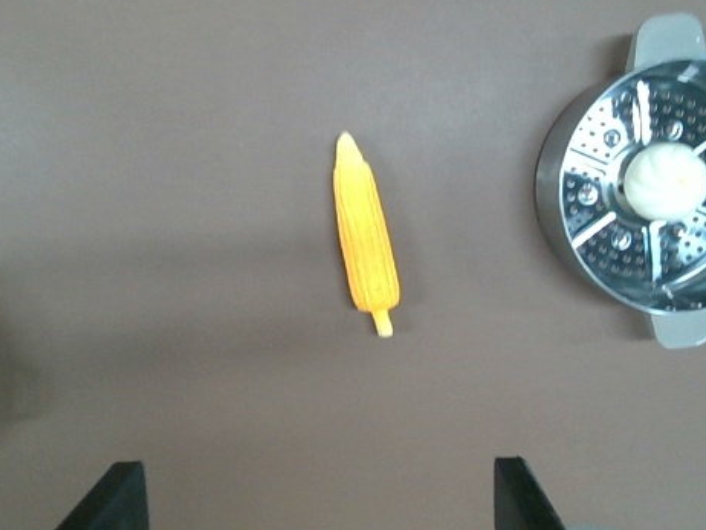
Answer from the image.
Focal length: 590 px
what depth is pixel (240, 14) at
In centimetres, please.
~58.5 centimeters

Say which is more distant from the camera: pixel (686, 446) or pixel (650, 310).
Pixel (686, 446)

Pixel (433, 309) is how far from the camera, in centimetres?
~63.4 centimeters

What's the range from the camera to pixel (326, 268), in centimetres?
~62.9 centimeters

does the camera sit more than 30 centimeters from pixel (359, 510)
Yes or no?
Yes

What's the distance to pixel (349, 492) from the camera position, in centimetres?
~67.1 centimeters

